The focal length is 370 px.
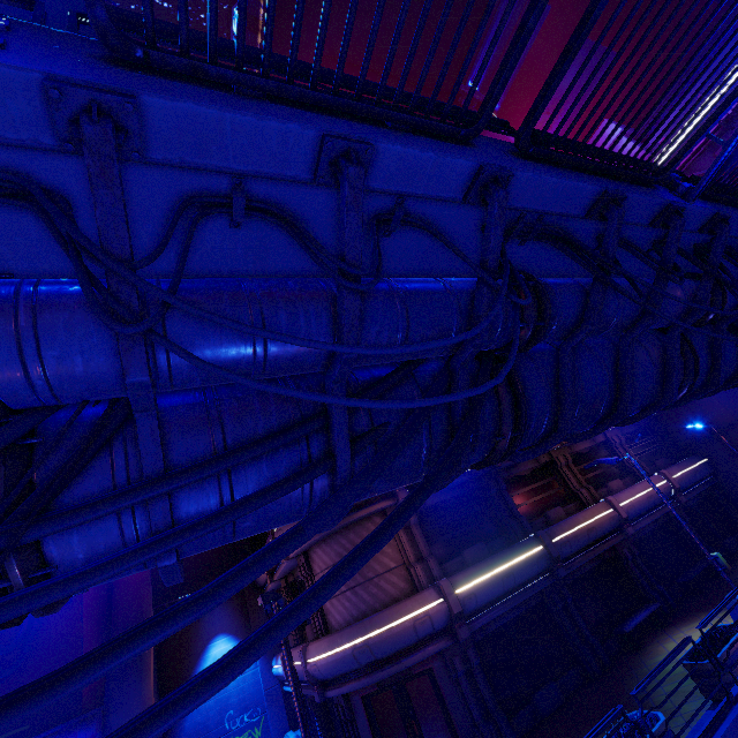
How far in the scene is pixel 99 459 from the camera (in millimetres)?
2762

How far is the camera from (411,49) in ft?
8.75

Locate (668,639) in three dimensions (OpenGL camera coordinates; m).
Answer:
(10.76, -9.72, -13.27)

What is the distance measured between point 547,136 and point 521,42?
330 centimetres

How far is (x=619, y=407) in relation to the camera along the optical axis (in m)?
5.94

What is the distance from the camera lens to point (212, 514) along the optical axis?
2836mm

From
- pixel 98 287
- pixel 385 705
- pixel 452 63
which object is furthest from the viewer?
pixel 452 63

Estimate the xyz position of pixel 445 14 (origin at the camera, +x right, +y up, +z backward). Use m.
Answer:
(0.53, 2.47, -2.57)

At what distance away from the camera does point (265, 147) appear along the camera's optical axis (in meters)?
2.52

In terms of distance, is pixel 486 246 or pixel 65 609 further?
pixel 65 609

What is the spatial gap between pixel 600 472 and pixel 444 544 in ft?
35.8

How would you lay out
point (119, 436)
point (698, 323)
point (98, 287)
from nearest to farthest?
point (98, 287) → point (119, 436) → point (698, 323)

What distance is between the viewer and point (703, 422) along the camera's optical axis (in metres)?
21.8

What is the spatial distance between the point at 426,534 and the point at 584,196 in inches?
532

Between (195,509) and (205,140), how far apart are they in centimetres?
272

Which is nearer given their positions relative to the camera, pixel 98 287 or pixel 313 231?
pixel 98 287

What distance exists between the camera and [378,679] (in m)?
11.6

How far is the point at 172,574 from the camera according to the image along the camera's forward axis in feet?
10.0

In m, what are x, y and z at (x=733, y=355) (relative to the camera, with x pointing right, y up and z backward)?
(8.07, 0.29, -8.16)

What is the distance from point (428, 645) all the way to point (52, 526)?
1292cm

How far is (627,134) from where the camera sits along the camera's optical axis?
27109 millimetres

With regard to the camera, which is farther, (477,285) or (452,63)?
(452,63)

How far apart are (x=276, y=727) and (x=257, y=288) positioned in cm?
2525
